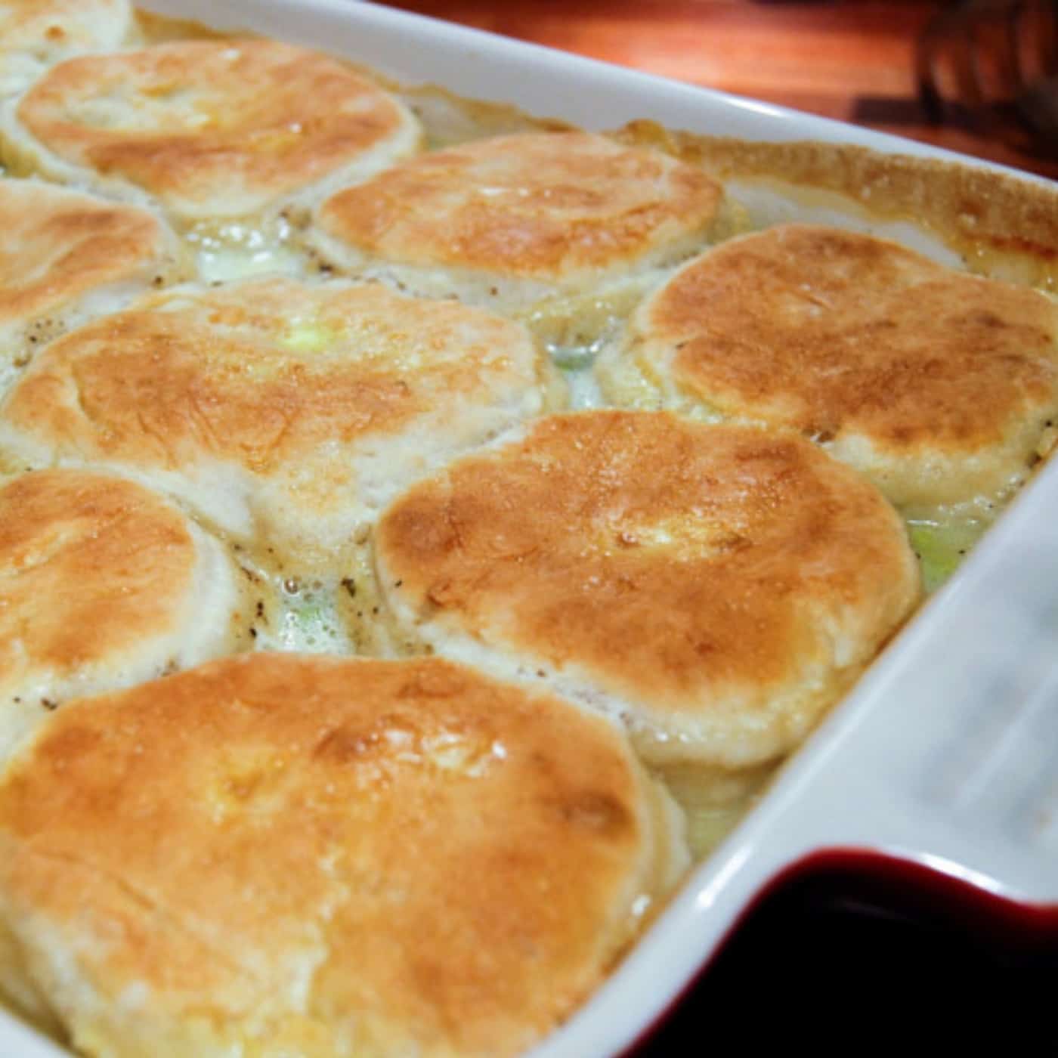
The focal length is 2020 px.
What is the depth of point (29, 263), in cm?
35.0
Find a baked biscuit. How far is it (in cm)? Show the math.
Pixel: (658, 576)
Opposite edges: (375, 537), (907, 614)
Size in pixels = √((907 - 375)² + (614 - 537)²) = 538 px
Real size ≈ 7.3 cm
Distance = focal length · real size / size in pixels = 2020 · 7.3 / 538 = 27.4 cm
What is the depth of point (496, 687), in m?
0.259
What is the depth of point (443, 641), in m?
0.271
